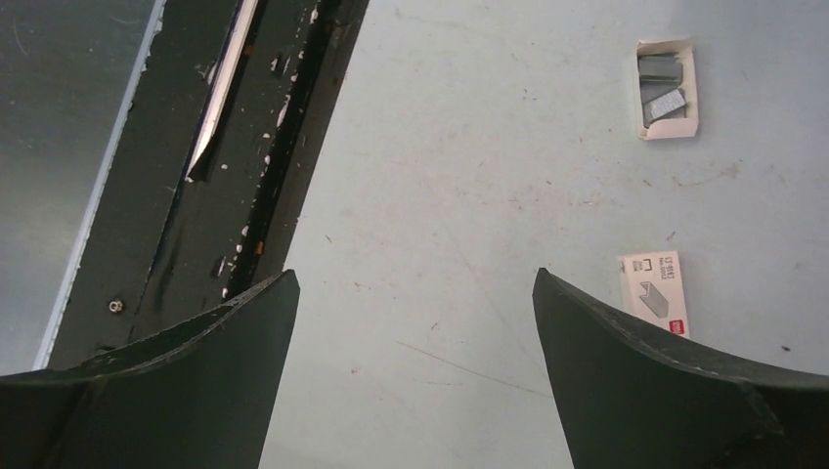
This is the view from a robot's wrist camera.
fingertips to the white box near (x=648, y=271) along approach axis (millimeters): 60
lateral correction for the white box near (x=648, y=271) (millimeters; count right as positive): 141
